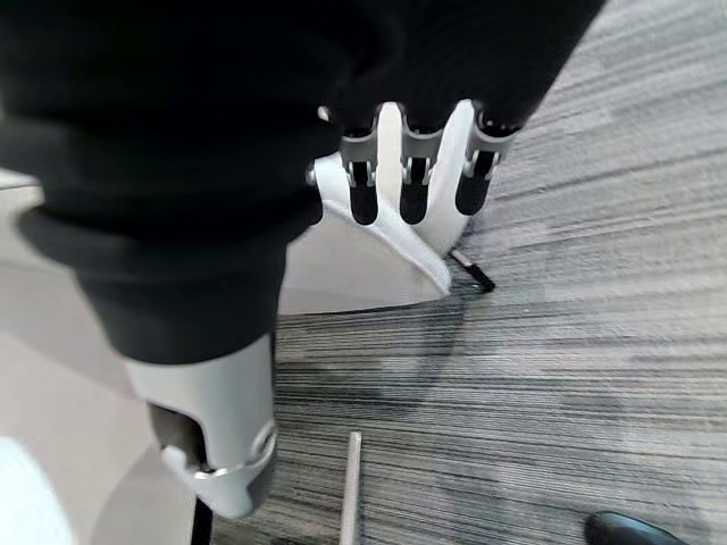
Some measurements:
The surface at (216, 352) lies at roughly 0.067 m from the camera.
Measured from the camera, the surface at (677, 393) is 0.472 m away.
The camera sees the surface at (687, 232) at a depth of 0.499 m.
